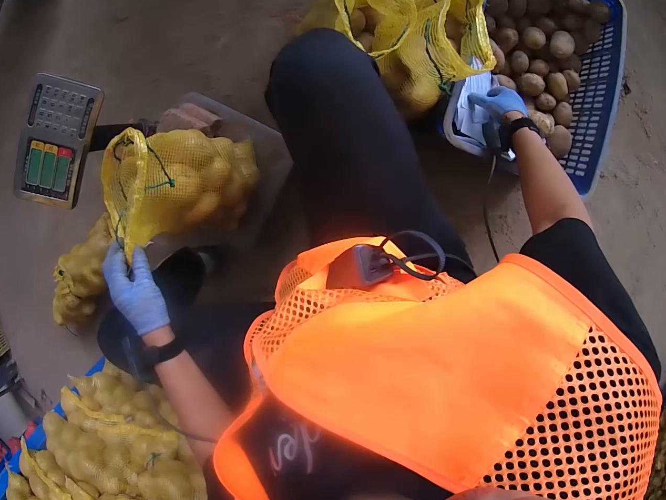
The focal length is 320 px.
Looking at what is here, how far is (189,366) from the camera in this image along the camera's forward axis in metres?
0.39

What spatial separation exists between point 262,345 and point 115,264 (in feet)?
0.84

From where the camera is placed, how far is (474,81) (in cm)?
53.8

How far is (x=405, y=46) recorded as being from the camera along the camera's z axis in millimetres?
420

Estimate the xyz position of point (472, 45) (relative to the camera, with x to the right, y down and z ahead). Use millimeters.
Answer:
(215, -311, 391)

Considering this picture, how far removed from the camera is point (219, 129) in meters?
0.70

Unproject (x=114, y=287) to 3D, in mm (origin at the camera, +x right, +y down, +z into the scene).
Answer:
(-301, 56, 372)

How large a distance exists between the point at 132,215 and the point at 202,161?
0.574ft

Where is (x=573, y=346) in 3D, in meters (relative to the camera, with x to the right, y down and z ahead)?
(0.139, 0.059, 0.144)

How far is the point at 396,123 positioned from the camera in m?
0.37

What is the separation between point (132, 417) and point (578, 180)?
3.721 feet

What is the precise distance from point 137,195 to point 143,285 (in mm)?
120

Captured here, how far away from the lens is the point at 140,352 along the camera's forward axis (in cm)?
38.3

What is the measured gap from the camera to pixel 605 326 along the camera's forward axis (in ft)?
0.46

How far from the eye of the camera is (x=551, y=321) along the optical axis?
156 millimetres

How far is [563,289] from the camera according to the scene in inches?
6.27

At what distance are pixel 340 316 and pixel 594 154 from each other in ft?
1.99
